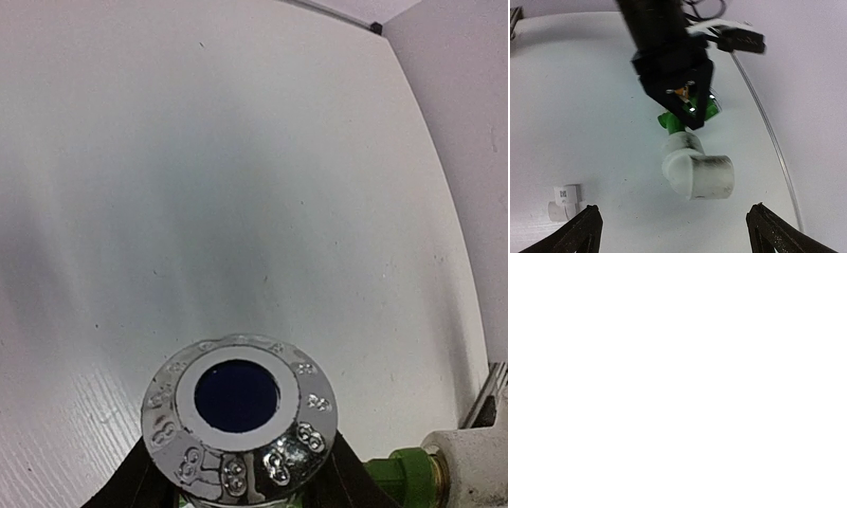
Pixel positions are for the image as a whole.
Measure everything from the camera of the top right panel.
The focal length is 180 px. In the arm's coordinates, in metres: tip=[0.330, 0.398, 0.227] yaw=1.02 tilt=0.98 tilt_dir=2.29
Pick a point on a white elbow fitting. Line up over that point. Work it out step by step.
White elbow fitting: at (697, 171)
Where the gripper would land: (623, 210)
Error right in the picture ≈ 0.022 m
Error up in the picture ≈ 0.032 m
Picture right, in the arm's axes = (cos(yaw), sin(yaw)) = (cos(1.02), sin(1.02)) = (0.523, 0.852)
Picture up, in the arm's axes = (-sin(yaw), cos(yaw)) = (-0.852, 0.523)
Move = error right × picture right + error up × picture up = 0.022 × (0.523, 0.852) + 0.032 × (-0.852, 0.523) = (-0.016, 0.035) m
Goal = tip + move = (0.330, 0.398) + (-0.016, 0.035) = (0.314, 0.433) m
Distance to move = √((-0.016)² + 0.035²) = 0.038 m
Lined up before moving (within 0.02 m)? 0.038 ≥ 0.02, so no
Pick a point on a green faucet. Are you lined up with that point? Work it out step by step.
Green faucet: at (674, 123)
Where the gripper would land: (623, 210)
Error right in the picture ≈ 0.030 m
Error up in the picture ≈ 0.100 m
Picture right, in the arm's axes = (cos(yaw), sin(yaw)) = (cos(1.02), sin(1.02)) = (0.523, 0.852)
Picture up, in the arm's axes = (-sin(yaw), cos(yaw)) = (-0.852, 0.523)
Move = error right × picture right + error up × picture up = 0.030 × (0.523, 0.852) + 0.100 × (-0.852, 0.523) = (-0.070, 0.078) m
Goal = tip + move = (0.330, 0.398) + (-0.070, 0.078) = (0.260, 0.476) m
Distance to move = √((-0.070)² + 0.078²) = 0.105 m
Lined up (within 0.02 m)? 0.105 ≥ 0.02, so no
